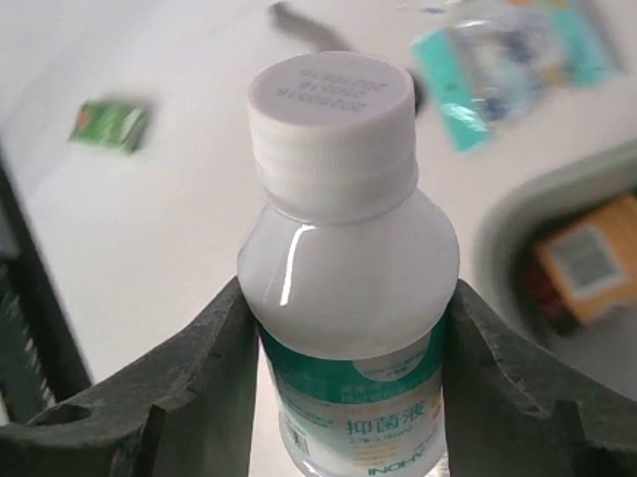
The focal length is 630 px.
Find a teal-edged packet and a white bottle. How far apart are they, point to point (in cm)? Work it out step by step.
Teal-edged packet: pixel (525, 50), depth ≈ 34.0 cm
White bottle: pixel (348, 257), depth ≈ 10.9 cm
Difference in the image plane ≈ 13.4 cm
Depth difference = 34.0 - 10.9 = 23.1 cm
Total distance = √(difference in the image plane² + depth difference²) = √(13.4² + 23.1²) = 26.7 cm
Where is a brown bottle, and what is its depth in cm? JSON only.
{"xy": [620, 254], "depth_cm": 26.6}
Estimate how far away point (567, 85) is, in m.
0.333
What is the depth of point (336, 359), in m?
0.116
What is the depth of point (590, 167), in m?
0.249
